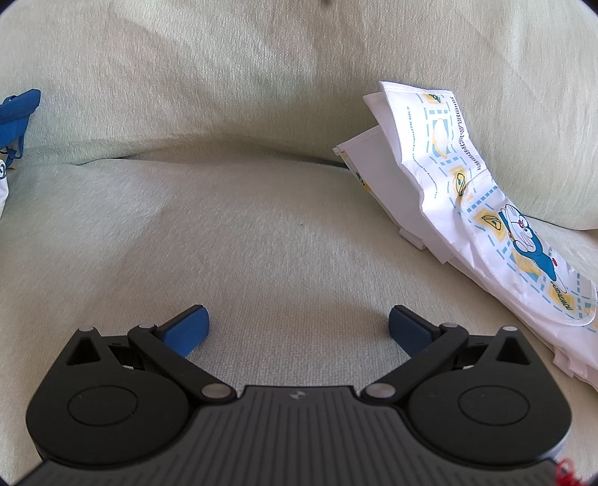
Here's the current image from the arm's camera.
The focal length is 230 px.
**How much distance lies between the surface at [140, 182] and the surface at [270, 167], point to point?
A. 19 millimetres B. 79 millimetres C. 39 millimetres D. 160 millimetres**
D. 160 millimetres

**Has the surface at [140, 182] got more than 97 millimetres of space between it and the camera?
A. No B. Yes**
B. Yes

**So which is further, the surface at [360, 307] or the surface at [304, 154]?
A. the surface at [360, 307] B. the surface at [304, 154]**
B. the surface at [304, 154]

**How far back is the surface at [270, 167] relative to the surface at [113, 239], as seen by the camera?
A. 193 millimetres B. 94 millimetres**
B. 94 millimetres

